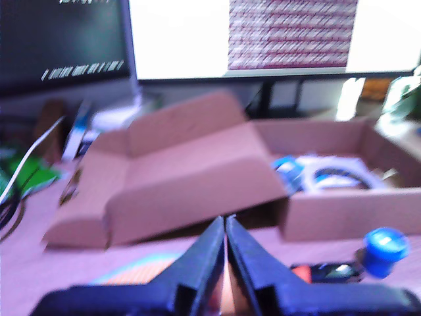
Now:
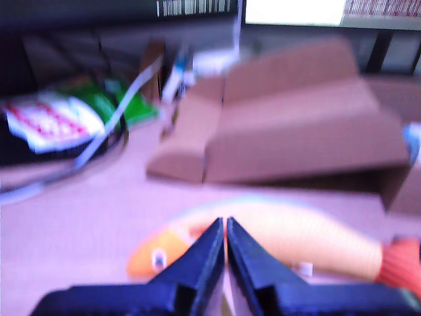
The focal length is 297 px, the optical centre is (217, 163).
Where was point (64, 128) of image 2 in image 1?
out of view
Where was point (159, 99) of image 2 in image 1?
[59, 160]
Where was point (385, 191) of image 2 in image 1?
[280, 223]
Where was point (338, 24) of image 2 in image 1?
[222, 76]
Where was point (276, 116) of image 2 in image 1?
[180, 164]
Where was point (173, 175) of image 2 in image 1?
[75, 242]
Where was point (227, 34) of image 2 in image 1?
[128, 89]
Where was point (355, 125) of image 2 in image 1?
[237, 170]
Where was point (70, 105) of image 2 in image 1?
out of view
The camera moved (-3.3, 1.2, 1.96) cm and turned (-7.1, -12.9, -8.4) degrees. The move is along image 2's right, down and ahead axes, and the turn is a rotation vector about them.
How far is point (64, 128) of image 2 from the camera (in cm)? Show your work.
In image 1: out of view, so can't triangulate
Depth ≈ 39.9 cm
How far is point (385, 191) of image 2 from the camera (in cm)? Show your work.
In image 1: (280, 223)
Lens distortion: small
Without the rotation = (280, 223) rotated by (7.1, 12.9, 8.4) degrees = (345, 202)
Parallax in x = 345 − 385 = -40 px
Pixels from centre = 345 − 217 = 128 px
Depth = (focal length × move right − pixels from centre × move ahead) / parallax = (297 × (-3.3) − 128 × 1.96) / (-40) = (-980.1 − 250.88) / (-40) = -1230.98 / (-40) = 30.8 cm
